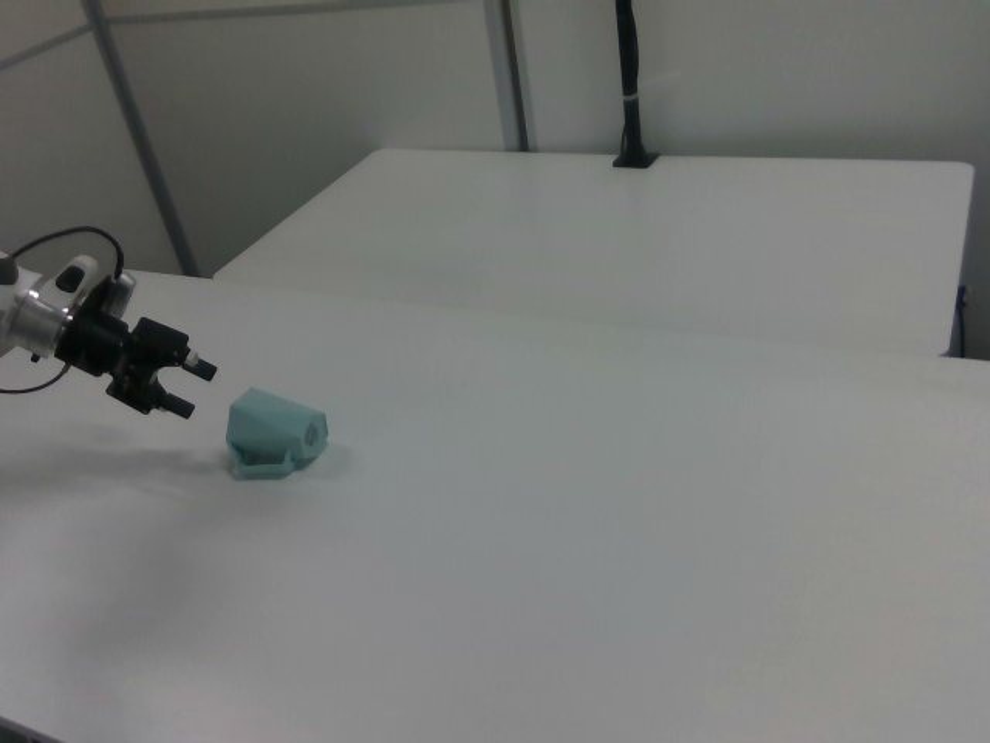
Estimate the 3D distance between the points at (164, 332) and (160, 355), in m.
0.032
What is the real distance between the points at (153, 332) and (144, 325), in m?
0.013
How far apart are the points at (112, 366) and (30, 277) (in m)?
0.138
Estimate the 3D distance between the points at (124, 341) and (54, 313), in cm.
8.1
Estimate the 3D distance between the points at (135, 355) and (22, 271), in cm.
15.8
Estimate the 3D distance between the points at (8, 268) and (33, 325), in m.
0.086
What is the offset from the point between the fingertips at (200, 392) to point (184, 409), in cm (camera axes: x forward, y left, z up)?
2.6, 2.8, -2.2
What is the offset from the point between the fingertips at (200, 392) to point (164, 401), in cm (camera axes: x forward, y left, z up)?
1.7, 5.0, -1.2
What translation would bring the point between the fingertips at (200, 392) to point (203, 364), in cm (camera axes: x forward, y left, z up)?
-4.0, -1.6, 3.5
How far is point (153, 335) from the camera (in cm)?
110.5
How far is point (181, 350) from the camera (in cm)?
112.0
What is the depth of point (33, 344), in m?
1.093
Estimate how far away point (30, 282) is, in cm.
109.0
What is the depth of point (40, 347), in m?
1.095
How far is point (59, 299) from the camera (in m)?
1.089
